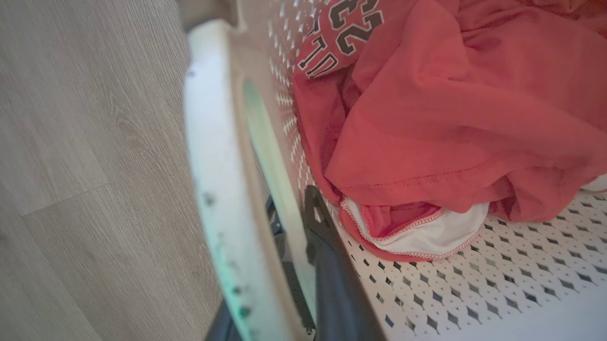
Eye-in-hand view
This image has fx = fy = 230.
The distance from the camera to pixel [382, 18] comes out to 12 cm.
The distance from the camera to pixel [76, 270] comes out to 41 cm.
The distance from the camera to pixel [94, 104] comes out to 35 cm.
The distance from the camera to pixel [151, 145] comes out to 37 cm.
The distance from the camera to pixel [106, 155] comes out to 37 cm.
The distance from the camera to pixel [389, 200] comes out to 14 cm.
